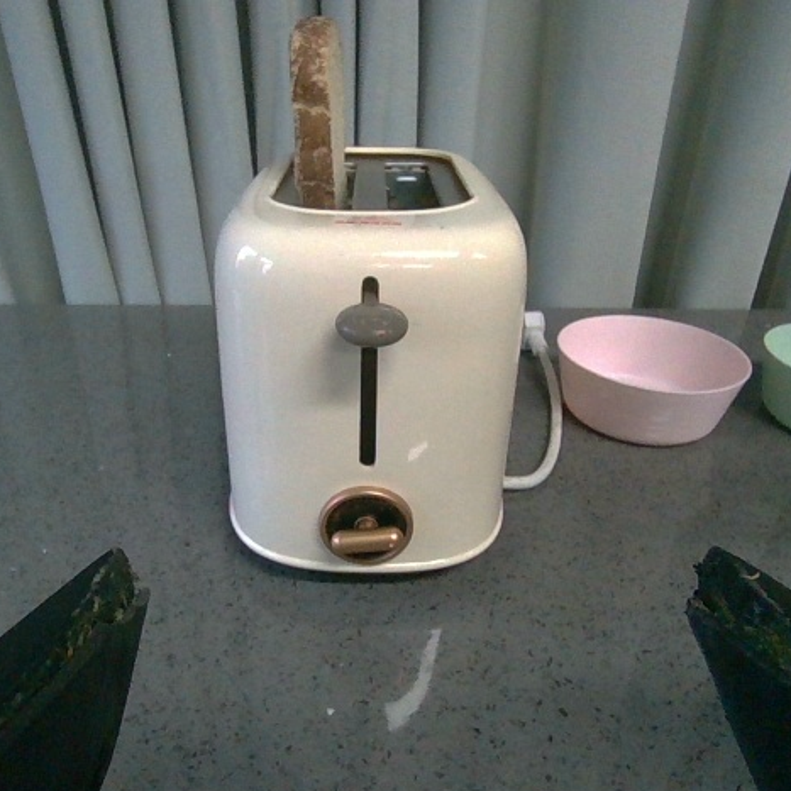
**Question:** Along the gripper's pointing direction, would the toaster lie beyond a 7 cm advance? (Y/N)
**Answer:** Y

